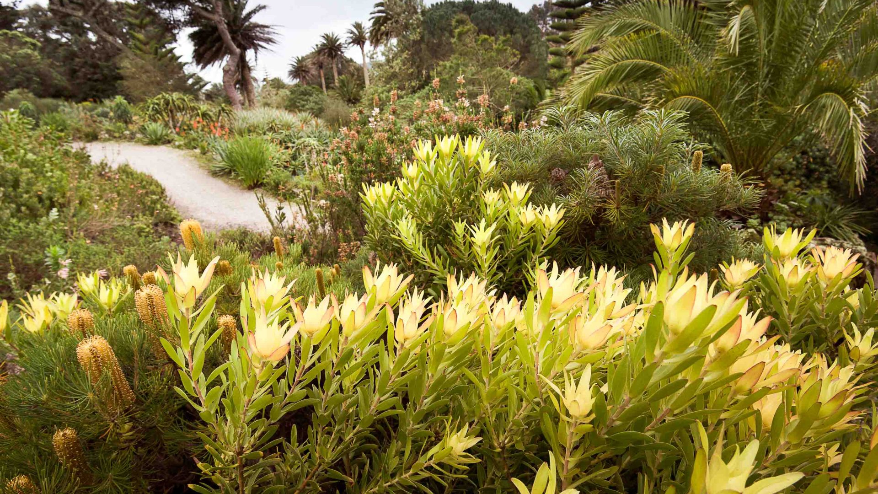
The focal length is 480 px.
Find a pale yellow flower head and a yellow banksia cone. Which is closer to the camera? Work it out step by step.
Pale yellow flower head: pixel (766, 366), depth ≈ 67.1 cm
Yellow banksia cone: pixel (103, 364), depth ≈ 76.6 cm
Comparison: 67.1 < 76.6
Closer to the camera: pale yellow flower head
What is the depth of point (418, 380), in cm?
67.7
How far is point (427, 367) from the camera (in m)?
0.69
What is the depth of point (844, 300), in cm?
89.4
